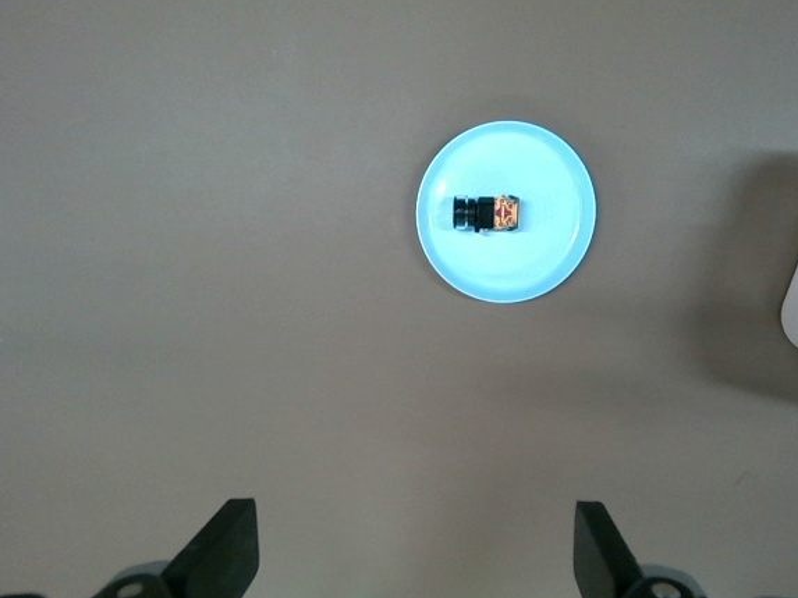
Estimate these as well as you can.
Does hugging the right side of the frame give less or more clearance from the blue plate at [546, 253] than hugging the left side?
Less.
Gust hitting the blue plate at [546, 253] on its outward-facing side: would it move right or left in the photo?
Left.
